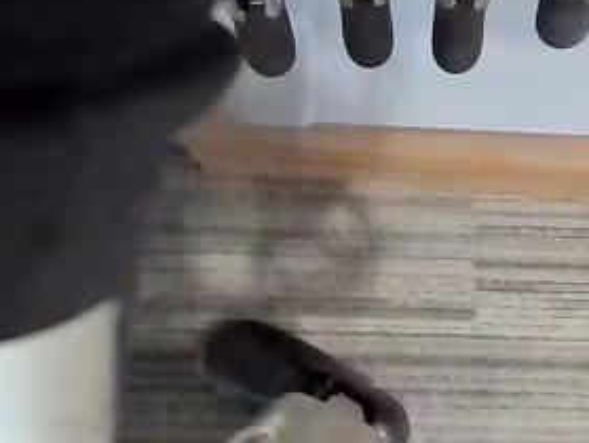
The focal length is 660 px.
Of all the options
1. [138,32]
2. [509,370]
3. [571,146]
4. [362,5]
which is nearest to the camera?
[138,32]

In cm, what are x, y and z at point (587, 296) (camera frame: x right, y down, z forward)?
(26.3, 6.8, 57.9)

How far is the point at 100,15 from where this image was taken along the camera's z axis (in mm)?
62

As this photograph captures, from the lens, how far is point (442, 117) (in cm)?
42.4

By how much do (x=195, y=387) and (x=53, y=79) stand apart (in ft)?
1.813

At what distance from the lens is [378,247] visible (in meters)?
0.597

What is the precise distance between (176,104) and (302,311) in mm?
527

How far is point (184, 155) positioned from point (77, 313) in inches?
20.53

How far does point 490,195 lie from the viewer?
0.602 m

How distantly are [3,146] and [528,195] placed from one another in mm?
579

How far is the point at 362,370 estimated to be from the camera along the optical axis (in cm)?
58.9

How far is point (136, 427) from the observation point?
58.8cm

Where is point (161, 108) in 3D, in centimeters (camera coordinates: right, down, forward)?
(-1.4, -1.2, 7.4)

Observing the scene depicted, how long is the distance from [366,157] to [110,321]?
428 millimetres

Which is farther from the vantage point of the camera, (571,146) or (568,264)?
(568,264)

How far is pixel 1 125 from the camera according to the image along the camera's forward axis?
0.065 m

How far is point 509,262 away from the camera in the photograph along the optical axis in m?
0.589

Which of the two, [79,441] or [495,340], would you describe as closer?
[79,441]

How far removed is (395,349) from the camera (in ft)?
1.917

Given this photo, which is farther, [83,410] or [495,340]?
[495,340]

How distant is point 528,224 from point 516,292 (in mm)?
63

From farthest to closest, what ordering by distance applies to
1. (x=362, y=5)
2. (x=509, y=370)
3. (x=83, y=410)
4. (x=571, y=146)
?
(x=509, y=370)
(x=571, y=146)
(x=362, y=5)
(x=83, y=410)

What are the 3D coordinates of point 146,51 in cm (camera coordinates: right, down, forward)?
(-1.5, -1.7, 6.7)
